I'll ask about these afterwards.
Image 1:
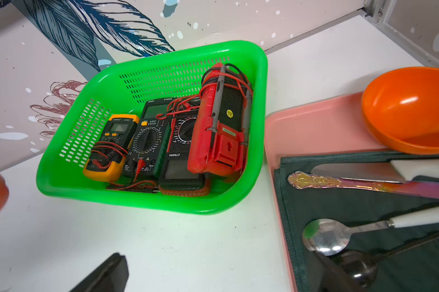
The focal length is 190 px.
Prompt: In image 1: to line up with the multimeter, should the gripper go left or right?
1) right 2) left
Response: 2

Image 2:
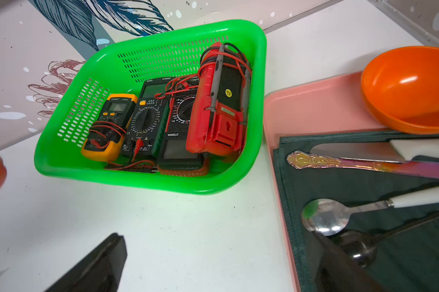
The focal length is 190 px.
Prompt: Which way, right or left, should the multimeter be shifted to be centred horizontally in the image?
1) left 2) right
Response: 2

